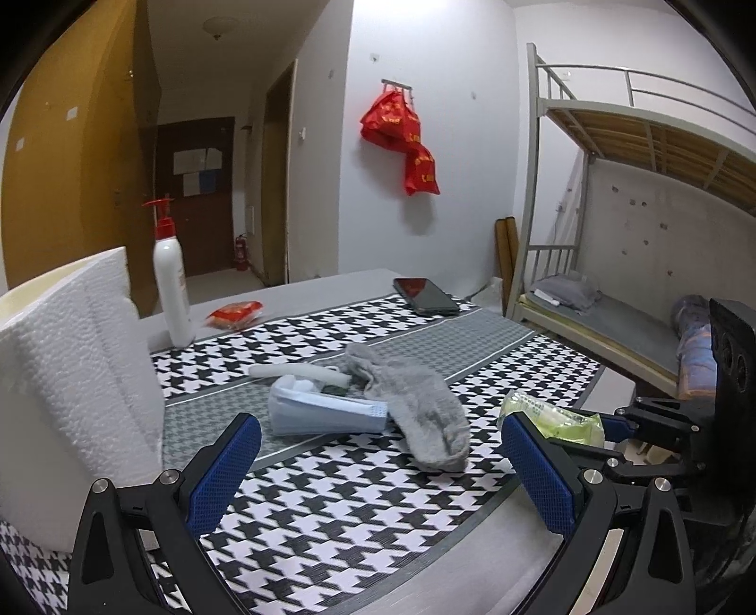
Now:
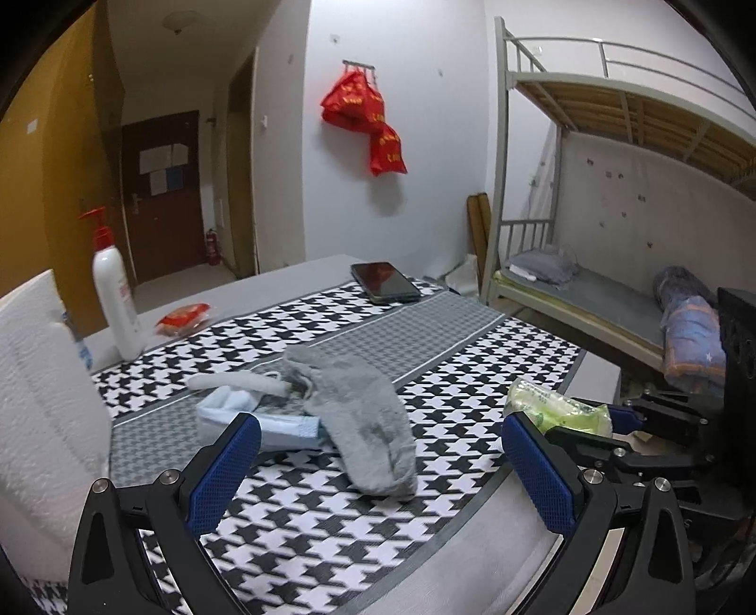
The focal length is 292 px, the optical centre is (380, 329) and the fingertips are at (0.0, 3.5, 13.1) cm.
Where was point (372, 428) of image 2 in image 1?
[429, 416]
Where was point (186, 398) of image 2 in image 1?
[245, 384]
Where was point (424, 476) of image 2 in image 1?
[471, 458]
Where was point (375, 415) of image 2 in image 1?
[432, 404]
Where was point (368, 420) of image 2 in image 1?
[425, 409]
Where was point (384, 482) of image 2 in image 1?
[442, 458]
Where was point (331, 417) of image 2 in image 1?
[392, 405]
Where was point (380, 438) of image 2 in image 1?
[435, 424]
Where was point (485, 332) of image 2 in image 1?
[517, 345]
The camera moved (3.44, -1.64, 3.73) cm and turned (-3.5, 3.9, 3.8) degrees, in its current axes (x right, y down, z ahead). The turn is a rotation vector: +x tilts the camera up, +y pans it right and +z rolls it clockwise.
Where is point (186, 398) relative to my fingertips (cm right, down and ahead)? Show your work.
In image 1: (245, 384)
Lens distortion: too large to triangulate
Depth ≈ 23.5 cm
Right of the camera ≈ -19.1 cm
Down from the camera ≈ 6.7 cm
From the fingertips = (right, down, depth) − fingertips = (-19.1, 6.7, 23.5) − (0.0, 3.5, 13.1) = (-19.1, 3.2, 10.4) cm
Would closing now pinch that exact spot? no
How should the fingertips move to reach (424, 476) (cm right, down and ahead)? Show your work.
In image 1: (471, 458)
Lens distortion: noticeable, but triangulation still works here
Corrected for the turn = (471, 458) rotated by (3.5, -3.9, -3.8) degrees = (455, 430)
Shift in y = 430 − 476 = -46 px
Pixels from centre = 430 − 329 = 101 px
Depth = (focal length × move down − pixels from centre × move ahead) / shift = (292 × (-1.64) − 101 × 3.73) / (-46) = (-478.88 − 376.73) / (-46) = -855.61 / (-46) = 18.6 cm
Right of the camera ≈ 3.1 cm
Down from the camera ≈ 10.3 cm
From the fingertips = (right, down, depth) − fingertips = (3.1, 10.3, 18.6) − (0.0, 3.5, 13.1) = (3.1, 6.8, 5.5) cm
Would closing now pinch that exact spot? no
